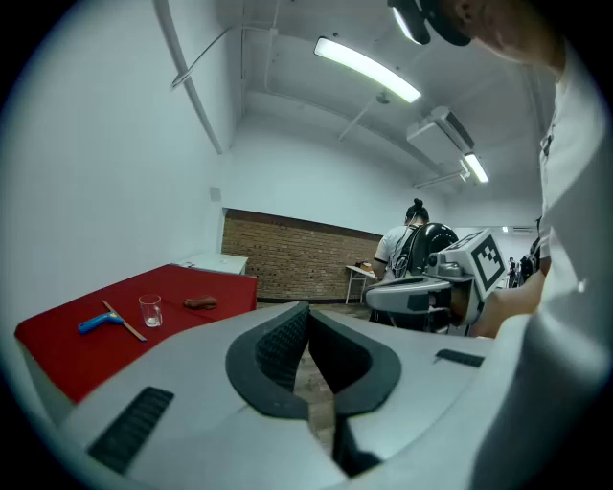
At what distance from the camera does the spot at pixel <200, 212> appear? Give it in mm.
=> It's 1454 mm away.
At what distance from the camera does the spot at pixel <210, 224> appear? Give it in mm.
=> It's 1685 mm away.
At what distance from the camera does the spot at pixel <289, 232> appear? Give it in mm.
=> It's 2225 mm away.
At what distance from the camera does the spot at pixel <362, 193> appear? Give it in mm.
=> It's 2466 mm away.
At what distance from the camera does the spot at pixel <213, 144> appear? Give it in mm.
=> It's 1349 mm away.
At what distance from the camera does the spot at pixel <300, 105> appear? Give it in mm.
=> It's 1761 mm away.
